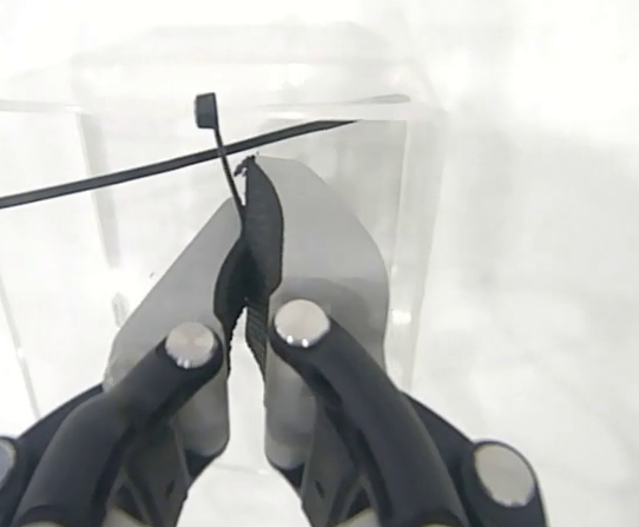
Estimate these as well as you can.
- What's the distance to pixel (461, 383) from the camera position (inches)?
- It's about 6.6 in away.
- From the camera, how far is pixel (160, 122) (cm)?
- It's roughly 13.2 cm from the lens.
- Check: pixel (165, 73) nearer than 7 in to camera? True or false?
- true
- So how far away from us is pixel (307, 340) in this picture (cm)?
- Close to 7.6 cm.
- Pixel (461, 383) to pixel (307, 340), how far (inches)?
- 4.2 in
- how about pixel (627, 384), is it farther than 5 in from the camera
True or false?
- true
